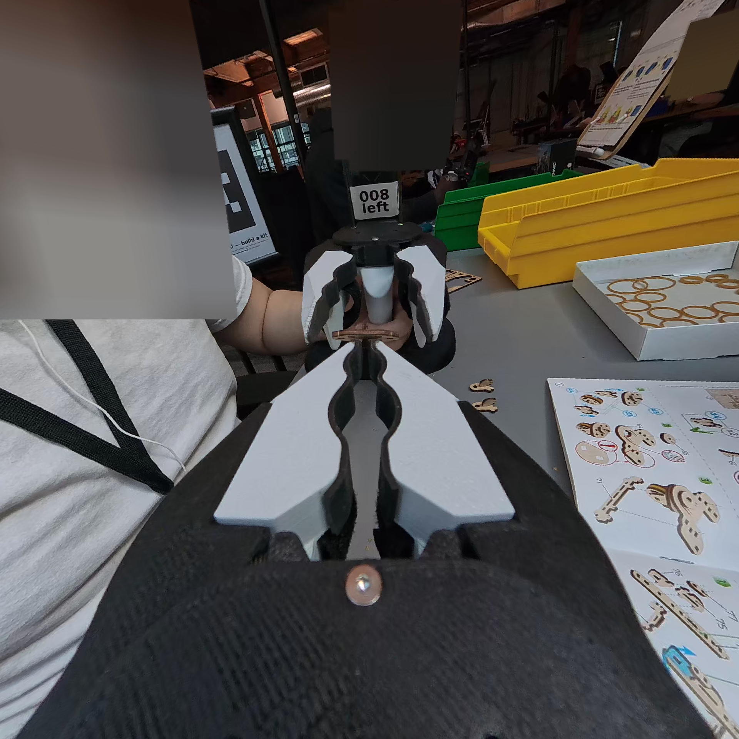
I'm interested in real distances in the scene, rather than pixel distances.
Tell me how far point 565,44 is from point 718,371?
7.03 meters

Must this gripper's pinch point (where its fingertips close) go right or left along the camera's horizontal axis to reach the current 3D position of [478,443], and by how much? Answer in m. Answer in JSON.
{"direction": "right", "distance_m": 0.030}

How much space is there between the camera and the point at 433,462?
7.6cm

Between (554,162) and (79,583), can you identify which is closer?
(79,583)

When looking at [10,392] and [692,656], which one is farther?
[10,392]

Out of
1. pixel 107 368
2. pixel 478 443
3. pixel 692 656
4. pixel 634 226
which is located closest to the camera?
pixel 478 443

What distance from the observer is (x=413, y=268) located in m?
0.20

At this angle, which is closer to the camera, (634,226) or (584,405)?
(584,405)

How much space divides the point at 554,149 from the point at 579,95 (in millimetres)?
5108

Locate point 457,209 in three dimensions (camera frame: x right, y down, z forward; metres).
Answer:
(0.185, -0.337, 0.655)

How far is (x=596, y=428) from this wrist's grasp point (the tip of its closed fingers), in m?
0.19

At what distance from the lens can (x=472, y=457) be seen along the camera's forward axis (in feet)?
0.25

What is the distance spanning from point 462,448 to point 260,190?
813 mm

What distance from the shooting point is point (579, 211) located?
1.250 ft

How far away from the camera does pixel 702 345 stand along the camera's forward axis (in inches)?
10.26

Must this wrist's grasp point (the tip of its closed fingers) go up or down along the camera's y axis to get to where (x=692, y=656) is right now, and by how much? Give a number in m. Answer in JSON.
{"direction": "down", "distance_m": 0.130}

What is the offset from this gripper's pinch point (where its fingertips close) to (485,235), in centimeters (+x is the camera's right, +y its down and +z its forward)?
(20.3, -21.9, 38.3)

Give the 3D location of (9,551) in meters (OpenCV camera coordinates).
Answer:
(-0.197, 0.100, 0.170)

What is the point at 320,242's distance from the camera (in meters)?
1.15

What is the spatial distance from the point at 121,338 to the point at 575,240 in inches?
20.17

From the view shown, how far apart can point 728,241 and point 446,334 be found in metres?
0.35

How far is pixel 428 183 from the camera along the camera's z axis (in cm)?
116.3

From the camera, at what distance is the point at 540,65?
185.59 inches

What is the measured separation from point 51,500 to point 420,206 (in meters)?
1.02

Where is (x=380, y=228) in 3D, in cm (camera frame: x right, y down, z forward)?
(0.9, -11.7, 25.8)

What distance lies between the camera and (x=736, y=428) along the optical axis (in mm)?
201

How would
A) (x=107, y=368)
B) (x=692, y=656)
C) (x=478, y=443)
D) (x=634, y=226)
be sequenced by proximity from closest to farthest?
(x=478, y=443)
(x=692, y=656)
(x=107, y=368)
(x=634, y=226)
